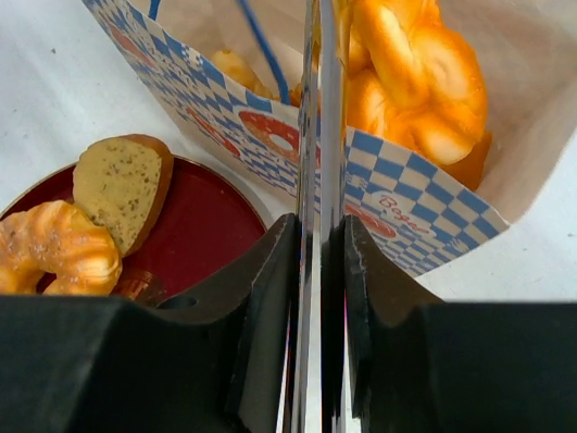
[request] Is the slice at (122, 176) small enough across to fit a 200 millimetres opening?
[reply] Yes
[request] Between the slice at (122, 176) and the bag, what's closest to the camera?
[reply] The bag
